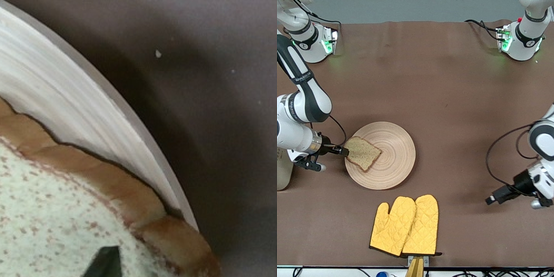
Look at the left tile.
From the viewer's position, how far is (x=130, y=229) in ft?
0.558

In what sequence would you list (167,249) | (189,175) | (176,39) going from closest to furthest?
(167,249)
(176,39)
(189,175)

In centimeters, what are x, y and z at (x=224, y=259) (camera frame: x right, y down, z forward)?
(4.4, 6.2, 22.1)

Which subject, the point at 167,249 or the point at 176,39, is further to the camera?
the point at 176,39

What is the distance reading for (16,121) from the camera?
201 mm

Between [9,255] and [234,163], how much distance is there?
4.46 inches

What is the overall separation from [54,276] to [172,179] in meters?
0.076

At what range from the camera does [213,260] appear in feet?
0.559

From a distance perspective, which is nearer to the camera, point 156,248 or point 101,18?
point 156,248

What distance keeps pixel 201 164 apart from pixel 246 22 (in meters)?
0.071

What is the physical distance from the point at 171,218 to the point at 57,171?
5.0 cm

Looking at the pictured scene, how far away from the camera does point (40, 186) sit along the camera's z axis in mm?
192

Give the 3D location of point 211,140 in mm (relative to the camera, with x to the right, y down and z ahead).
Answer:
(34, 1, 200)

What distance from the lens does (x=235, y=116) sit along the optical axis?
0.628 feet

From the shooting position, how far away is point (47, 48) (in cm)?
17.4

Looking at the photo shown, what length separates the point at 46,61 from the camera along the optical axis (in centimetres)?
17.9

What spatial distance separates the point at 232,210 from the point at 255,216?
1.2 centimetres

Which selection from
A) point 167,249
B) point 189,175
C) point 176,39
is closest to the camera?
point 167,249

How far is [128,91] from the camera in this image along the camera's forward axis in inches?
8.30

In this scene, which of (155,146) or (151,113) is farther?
(151,113)

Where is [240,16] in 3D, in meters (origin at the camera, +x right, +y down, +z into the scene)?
(0.043, -0.052, 0.175)

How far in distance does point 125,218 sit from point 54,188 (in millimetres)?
35

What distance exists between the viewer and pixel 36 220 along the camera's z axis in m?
0.201
